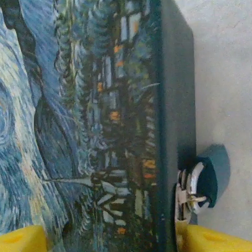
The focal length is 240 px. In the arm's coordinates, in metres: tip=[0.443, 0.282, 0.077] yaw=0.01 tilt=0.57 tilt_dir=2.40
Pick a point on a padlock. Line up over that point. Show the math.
Padlock: at (204, 178)
Where the gripper would land: (112, 238)
Gap right in the picture ≈ 0.031 m
Gap up in the picture ≈ 0.022 m
Picture right, in the arm's axes = (cos(yaw), sin(yaw)) = (cos(0.01), sin(0.01)) = (1.000, 0.010)
Picture up, in the arm's axes = (-sin(yaw), cos(yaw)) = (-0.010, 1.000)
Move = gap right × picture right + gap up × picture up = 0.031 × (1.000, 0.010) + 0.022 × (-0.010, 1.000) = (0.031, 0.022) m
New position = tip + move = (0.443, 0.282) + (0.031, 0.022) = (0.474, 0.304) m
Distance to move = √(0.031² + 0.022²) = 0.038 m
Lined up before the move (within 0.02 m)? 0.038 ≥ 0.02, so no
